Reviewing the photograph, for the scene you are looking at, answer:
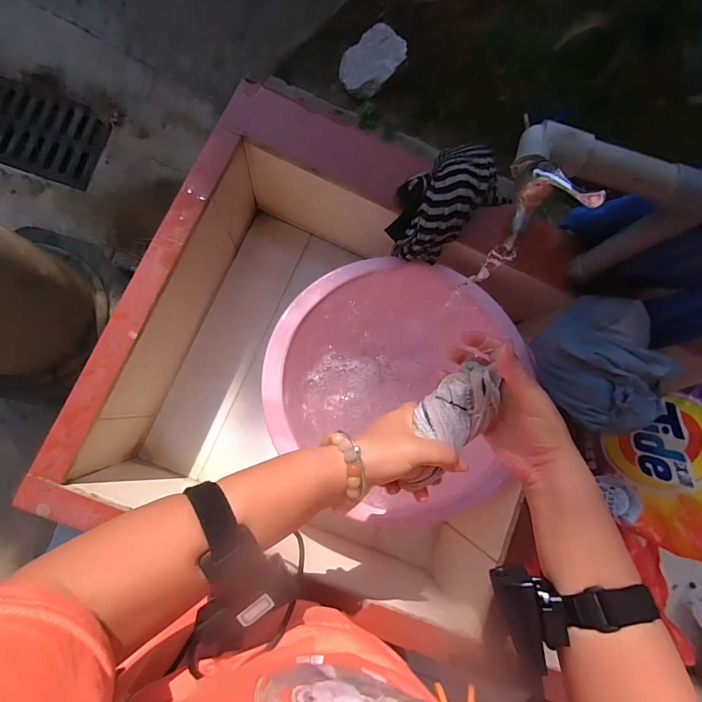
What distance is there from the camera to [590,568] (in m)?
0.291

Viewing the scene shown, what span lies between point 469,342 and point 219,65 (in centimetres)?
151.2

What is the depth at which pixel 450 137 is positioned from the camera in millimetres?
1297

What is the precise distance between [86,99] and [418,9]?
1210 mm

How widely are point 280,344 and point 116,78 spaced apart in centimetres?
148.4

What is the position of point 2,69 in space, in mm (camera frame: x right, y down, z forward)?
(-1192, -962, 1335)

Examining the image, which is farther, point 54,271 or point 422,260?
point 54,271

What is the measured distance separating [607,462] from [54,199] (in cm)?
170.2

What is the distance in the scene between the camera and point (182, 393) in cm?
61.0

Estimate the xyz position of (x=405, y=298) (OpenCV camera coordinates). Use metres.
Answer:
(0.074, -0.071, 0.526)

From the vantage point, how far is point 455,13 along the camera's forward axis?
138.0 centimetres

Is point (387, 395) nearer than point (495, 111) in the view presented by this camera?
Yes

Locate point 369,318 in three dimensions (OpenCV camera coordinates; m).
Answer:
(0.025, -0.043, 0.520)

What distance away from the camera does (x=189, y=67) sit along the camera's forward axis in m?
1.369

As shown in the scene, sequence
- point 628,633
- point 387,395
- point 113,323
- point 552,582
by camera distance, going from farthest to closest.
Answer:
point 387,395
point 113,323
point 552,582
point 628,633

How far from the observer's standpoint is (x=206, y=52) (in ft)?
4.469

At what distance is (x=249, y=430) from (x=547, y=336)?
0.452 metres

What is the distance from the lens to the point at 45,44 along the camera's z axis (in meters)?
1.336

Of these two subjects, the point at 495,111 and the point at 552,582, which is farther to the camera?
the point at 495,111

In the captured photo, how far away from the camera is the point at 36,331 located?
0.791 m

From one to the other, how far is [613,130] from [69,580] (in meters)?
1.921

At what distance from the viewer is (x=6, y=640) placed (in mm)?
166

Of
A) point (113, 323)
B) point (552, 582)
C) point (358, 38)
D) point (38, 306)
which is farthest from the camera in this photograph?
point (358, 38)
